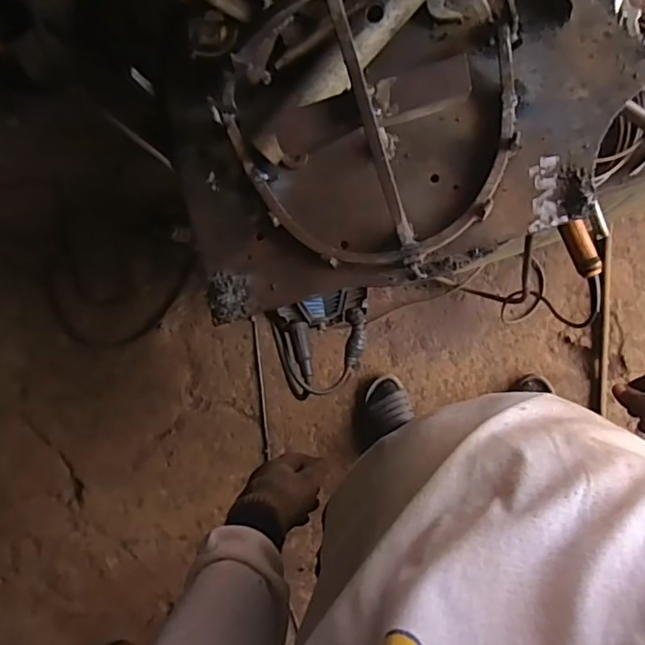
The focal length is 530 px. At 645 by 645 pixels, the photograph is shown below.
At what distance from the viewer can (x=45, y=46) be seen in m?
1.42

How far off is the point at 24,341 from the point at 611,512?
1.40 m

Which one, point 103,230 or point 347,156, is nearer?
point 347,156

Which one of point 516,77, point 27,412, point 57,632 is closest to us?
point 516,77

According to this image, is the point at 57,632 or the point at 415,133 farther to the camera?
the point at 57,632

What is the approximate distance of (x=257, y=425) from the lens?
1.25 meters

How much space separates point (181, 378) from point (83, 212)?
0.46 meters

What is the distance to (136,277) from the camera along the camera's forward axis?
1.29 meters

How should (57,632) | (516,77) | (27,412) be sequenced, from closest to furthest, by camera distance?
1. (516,77)
2. (57,632)
3. (27,412)

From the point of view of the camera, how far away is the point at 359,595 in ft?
0.81

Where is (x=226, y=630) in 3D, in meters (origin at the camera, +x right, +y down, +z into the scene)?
(-0.068, 0.221, 0.380)

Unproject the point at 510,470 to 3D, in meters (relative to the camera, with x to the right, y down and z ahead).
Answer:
(0.099, 0.078, 0.271)

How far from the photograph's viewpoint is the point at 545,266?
115.4cm

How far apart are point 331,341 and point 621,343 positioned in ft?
2.09

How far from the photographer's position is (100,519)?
1.26 meters

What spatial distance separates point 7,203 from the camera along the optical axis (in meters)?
1.40

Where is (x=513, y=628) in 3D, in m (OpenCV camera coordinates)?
(0.076, 0.122, 0.202)

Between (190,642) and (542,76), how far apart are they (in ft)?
1.65

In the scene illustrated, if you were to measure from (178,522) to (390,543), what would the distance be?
1.12 m

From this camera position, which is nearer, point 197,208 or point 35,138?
point 197,208

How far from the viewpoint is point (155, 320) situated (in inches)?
50.90

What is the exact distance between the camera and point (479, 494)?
267 millimetres

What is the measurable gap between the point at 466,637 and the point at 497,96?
15.89 inches
